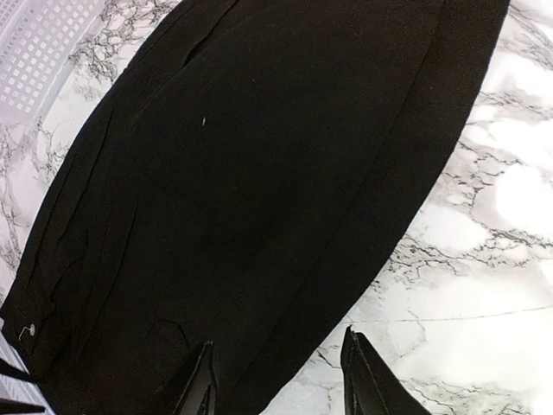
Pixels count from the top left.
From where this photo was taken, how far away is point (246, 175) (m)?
0.182 meters

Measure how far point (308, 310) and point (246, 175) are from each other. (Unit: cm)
8.9 centimeters

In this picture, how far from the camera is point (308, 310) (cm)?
16.1 centimeters

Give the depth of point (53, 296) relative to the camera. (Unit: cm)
21.5 centimeters

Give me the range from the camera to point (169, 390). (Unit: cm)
6.6 centimeters

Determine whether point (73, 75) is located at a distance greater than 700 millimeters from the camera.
no

